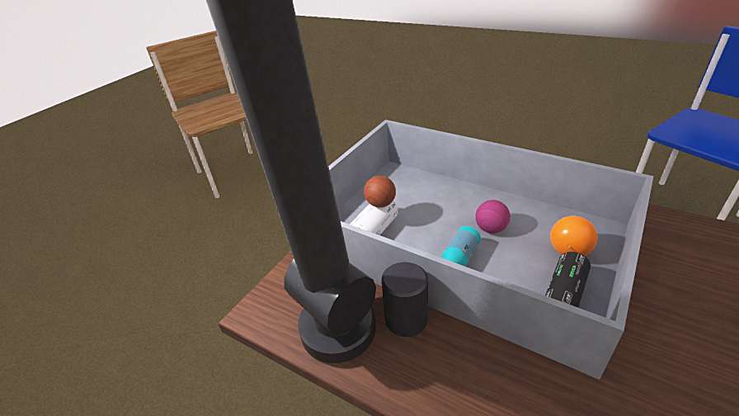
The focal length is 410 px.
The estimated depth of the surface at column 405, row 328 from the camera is 68cm.
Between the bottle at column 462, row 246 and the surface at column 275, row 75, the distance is 51cm.
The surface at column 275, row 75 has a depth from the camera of 39cm.
